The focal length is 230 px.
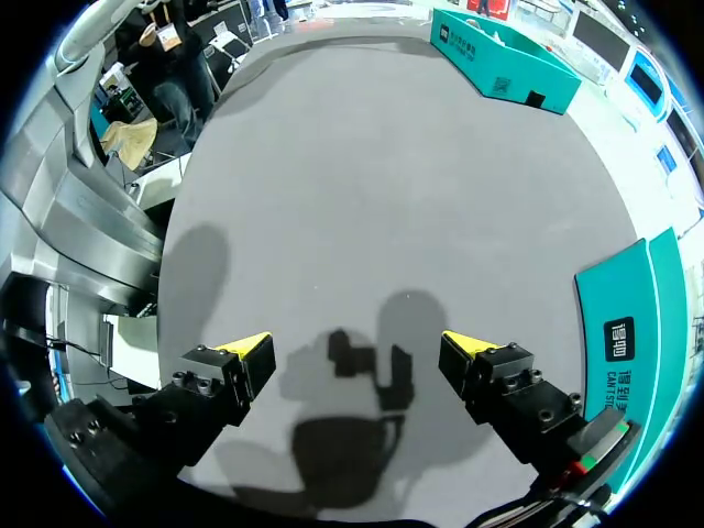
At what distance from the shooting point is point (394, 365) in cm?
21.6

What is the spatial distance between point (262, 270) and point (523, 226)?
0.344 meters

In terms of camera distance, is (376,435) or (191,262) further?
(191,262)

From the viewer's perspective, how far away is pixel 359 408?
0.661ft

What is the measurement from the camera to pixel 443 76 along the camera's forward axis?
396 mm

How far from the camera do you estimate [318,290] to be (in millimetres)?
249

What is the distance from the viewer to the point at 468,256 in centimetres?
25.1

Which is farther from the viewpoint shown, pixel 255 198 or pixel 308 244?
pixel 255 198

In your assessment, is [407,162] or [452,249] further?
[407,162]

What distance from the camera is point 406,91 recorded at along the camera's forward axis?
1.212 feet

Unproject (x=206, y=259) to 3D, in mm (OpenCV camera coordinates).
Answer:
(-205, 9, 270)

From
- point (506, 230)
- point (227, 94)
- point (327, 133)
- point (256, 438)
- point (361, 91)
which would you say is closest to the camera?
point (256, 438)

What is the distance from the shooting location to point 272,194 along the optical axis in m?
0.298

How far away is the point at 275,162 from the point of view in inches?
12.54

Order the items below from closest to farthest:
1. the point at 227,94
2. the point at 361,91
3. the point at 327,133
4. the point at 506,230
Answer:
the point at 506,230, the point at 327,133, the point at 361,91, the point at 227,94

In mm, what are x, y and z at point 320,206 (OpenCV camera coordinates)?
(-45, -58, 285)

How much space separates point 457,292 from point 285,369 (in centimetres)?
20.4

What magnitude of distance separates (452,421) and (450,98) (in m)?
0.523

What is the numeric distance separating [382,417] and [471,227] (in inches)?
9.51

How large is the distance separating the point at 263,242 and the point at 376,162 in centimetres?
18.4

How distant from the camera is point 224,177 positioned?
31.8 cm

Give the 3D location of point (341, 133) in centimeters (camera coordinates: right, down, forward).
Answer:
(-2.4, -18.5, 33.0)

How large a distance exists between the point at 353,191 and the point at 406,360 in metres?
0.208
